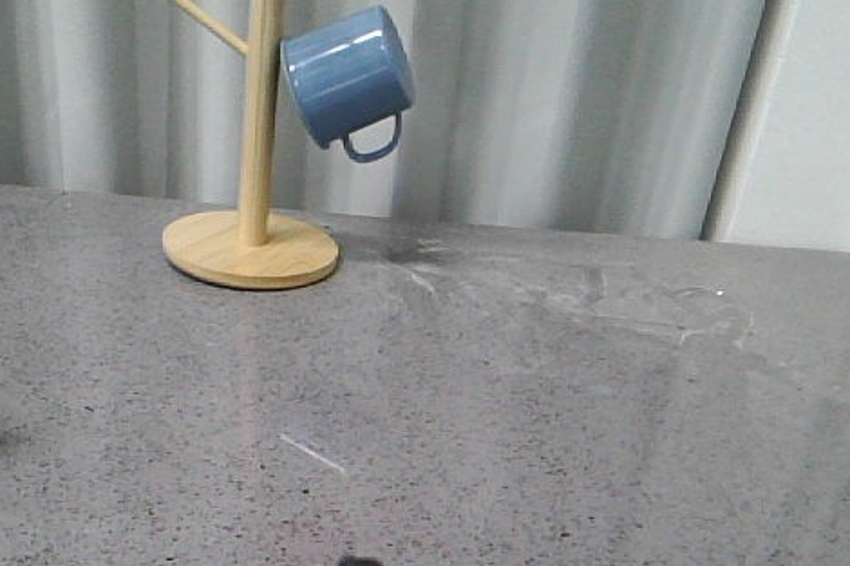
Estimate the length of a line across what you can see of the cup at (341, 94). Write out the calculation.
Physical span: about 7.5 cm
Opposite edges: (299, 111), (409, 69)
Span in the image = sqrt((409 - 299)^2 + (111 - 69)^2) = 118 px
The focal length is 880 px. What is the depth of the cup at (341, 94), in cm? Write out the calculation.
Distance = focal length * physical span / span in the image = 880 * 7.5 / 118 = 55.9 cm
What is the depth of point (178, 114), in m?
0.74
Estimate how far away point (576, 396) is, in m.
0.48
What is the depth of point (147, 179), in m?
0.77
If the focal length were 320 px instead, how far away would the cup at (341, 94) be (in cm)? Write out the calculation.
Distance = focal length * physical span / span in the image = 320 * 7.5 / 118 = 20.3 cm
